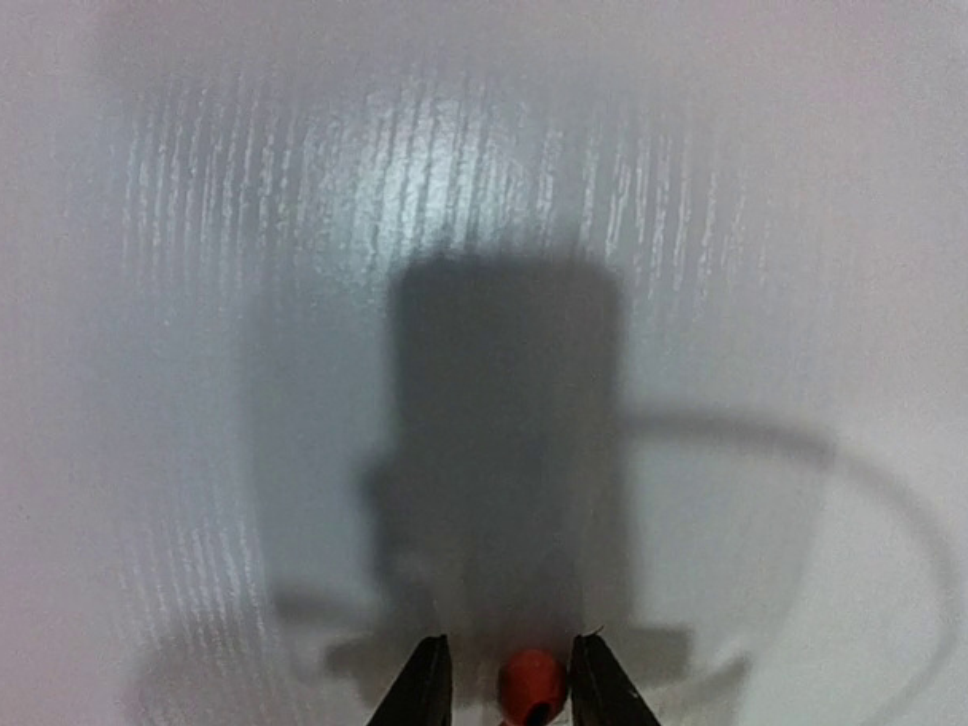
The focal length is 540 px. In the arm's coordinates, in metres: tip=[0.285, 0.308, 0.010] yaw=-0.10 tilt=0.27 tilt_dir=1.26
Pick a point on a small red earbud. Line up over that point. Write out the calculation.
Small red earbud: pixel (530, 677)
Going straight down, the gripper lands at: (510, 660)
Offset right in the picture ≈ 0.003 m
Offset up in the picture ≈ 0.000 m
Picture right, in the arm's axes = (cos(yaw), sin(yaw)) = (cos(-0.10), sin(-0.10)) = (0.995, -0.100)
Picture up, in the arm's axes = (-sin(yaw), cos(yaw)) = (0.100, 0.995)
Move = offset right × picture right + offset up × picture up = 0.003 × (0.995, -0.100) + 0.000 × (0.100, 0.995) = (0.003, 0.000) m
New position = tip + move = (0.285, 0.308) + (0.003, 0.000) = (0.288, 0.308) m
Length of the move = √(0.003² + 0.000²) = 0.003 m
Lined up already (within 0.02 m)? 0.003 < 0.02, so yes
